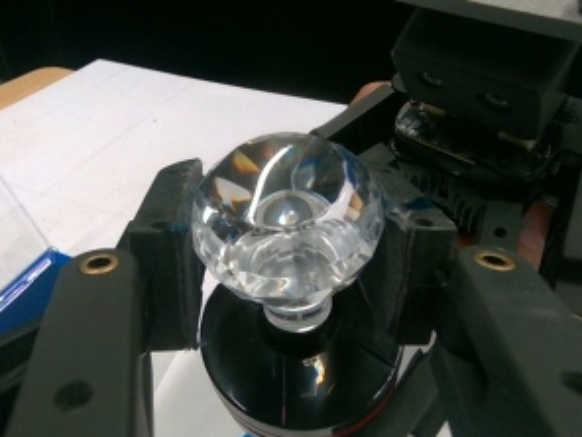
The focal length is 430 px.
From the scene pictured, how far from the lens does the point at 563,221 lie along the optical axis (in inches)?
5.25

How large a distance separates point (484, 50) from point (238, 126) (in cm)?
36.4

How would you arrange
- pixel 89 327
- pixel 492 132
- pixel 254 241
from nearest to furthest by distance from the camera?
pixel 89 327, pixel 254 241, pixel 492 132

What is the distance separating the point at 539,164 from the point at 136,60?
3.372 ft

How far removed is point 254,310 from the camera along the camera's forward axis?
11.0 centimetres

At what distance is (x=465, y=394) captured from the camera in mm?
72

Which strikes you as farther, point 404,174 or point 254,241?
point 404,174

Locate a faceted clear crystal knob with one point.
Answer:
(284, 219)

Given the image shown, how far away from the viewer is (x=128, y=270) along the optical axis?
0.243 feet

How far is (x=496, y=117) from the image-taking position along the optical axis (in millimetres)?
125

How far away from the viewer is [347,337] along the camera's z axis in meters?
0.104

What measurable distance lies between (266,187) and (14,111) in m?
0.469

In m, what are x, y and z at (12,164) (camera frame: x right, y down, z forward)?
(-0.248, -0.048, 0.360)

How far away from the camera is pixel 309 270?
3.25 inches

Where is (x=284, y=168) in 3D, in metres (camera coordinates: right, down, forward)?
(-0.002, -0.011, 0.094)

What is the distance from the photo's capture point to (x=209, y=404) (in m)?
0.210

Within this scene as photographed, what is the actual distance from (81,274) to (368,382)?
6.7 cm

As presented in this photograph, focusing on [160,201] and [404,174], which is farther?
[404,174]
